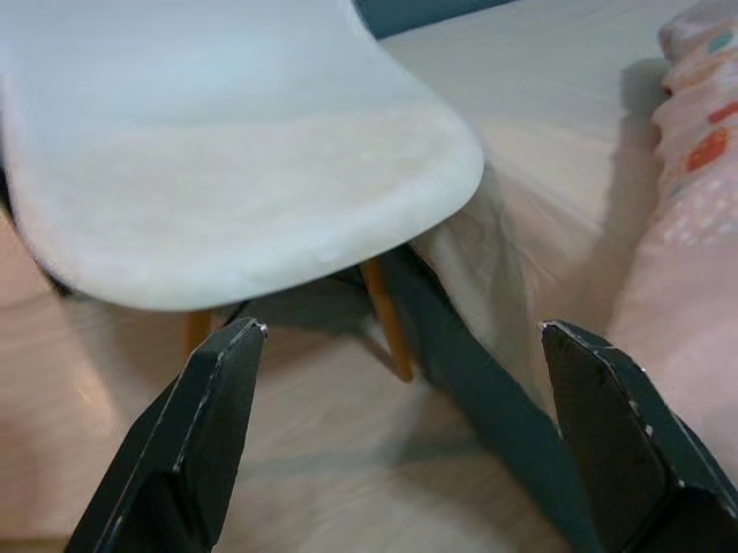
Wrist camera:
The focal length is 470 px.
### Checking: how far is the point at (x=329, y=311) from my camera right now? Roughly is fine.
37 inches

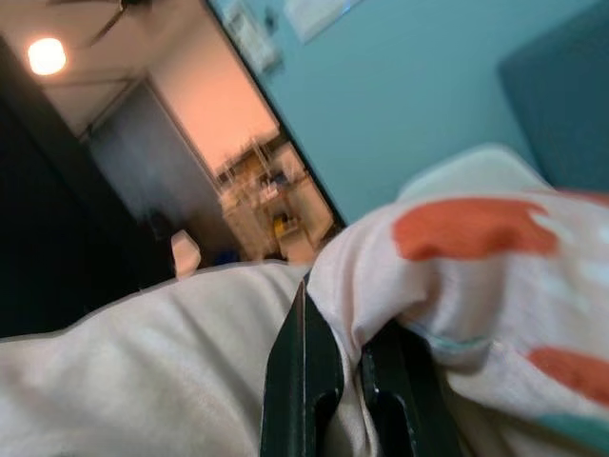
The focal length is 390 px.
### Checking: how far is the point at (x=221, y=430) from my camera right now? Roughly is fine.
3 inches

